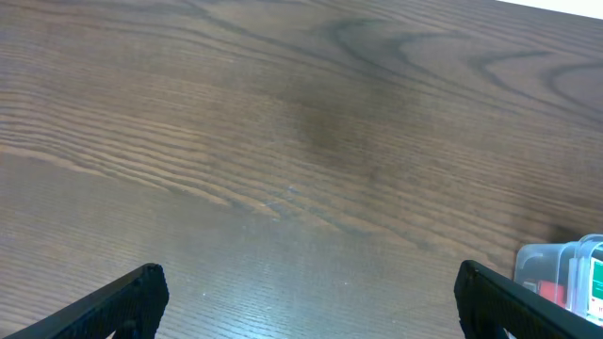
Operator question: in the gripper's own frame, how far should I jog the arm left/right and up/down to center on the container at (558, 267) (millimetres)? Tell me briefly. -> Move the gripper 250 mm right and 145 mm down.
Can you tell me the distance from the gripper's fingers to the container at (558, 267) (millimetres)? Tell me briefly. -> About 327 mm.
